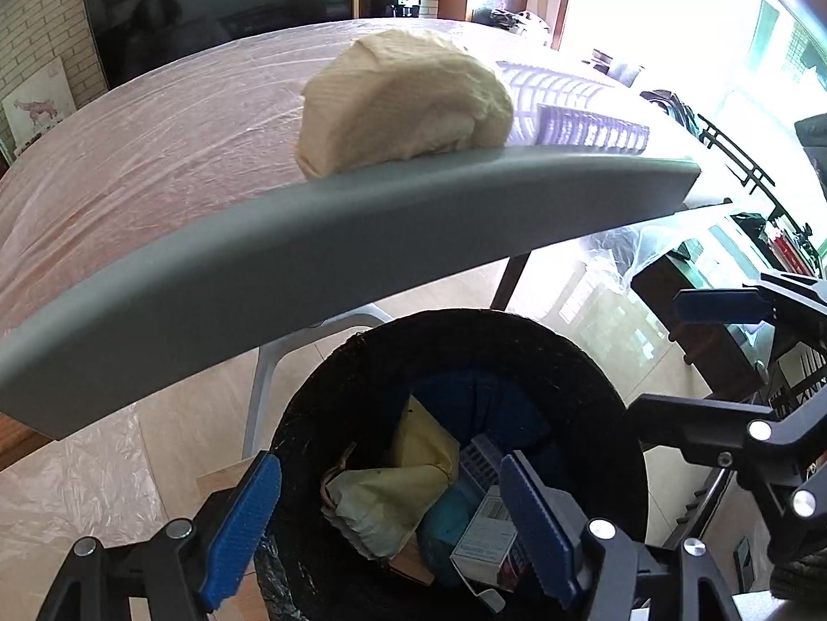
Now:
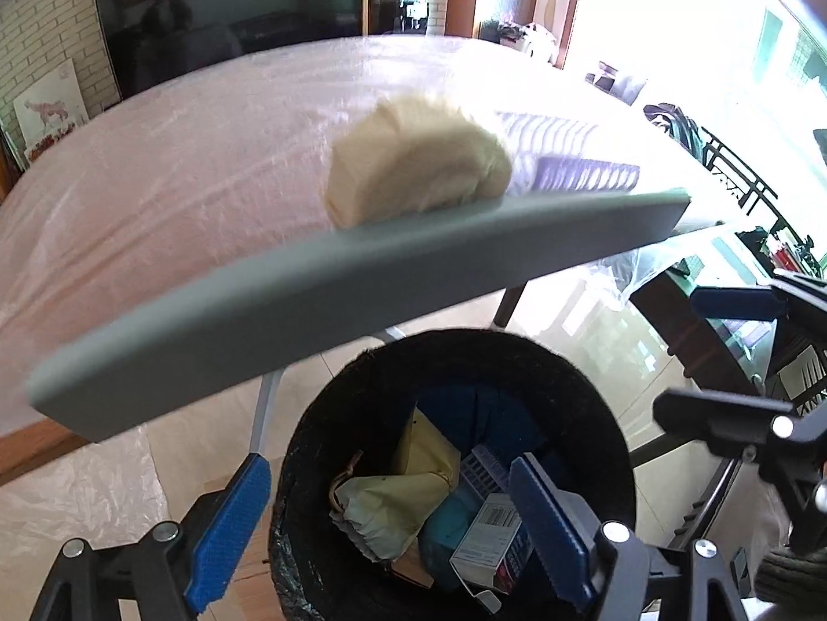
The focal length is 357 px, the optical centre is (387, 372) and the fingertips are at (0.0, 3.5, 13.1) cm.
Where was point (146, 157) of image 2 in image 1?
[122, 139]
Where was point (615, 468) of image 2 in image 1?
[622, 456]
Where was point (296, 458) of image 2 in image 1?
[283, 452]
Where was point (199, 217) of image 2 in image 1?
[167, 190]
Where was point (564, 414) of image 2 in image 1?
[569, 401]
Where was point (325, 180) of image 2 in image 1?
[299, 134]
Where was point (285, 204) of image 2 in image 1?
[259, 171]
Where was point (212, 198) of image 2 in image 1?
[182, 170]
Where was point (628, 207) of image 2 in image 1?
[638, 171]
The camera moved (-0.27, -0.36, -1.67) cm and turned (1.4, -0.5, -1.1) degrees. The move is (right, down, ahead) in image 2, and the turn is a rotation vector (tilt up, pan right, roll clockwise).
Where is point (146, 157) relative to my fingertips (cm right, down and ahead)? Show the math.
In image 1: (122, 139)
Lens distortion: too large to triangulate
Depth ~ 15.1 cm
Right of the camera ~ -14.7 cm
Down from the camera ~ -13.2 cm
Offset = (right, down, depth) - fingertips = (-14.7, -13.2, 15.1) - (0.0, 3.5, 13.1) = (-14.7, -16.7, 2.0) cm
Between the fingers? no
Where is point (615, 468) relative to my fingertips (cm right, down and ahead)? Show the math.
In image 1: (622, 456)
Lens distortion: too large to triangulate
Depth ~ 19.0 cm
Right of the camera ~ 14.7 cm
Down from the camera ~ 6.2 cm
Offset = (right, down, depth) - fingertips = (14.7, 6.2, 19.0) - (0.0, 3.5, 13.1) = (14.7, 2.7, 5.9) cm
Between the fingers? no
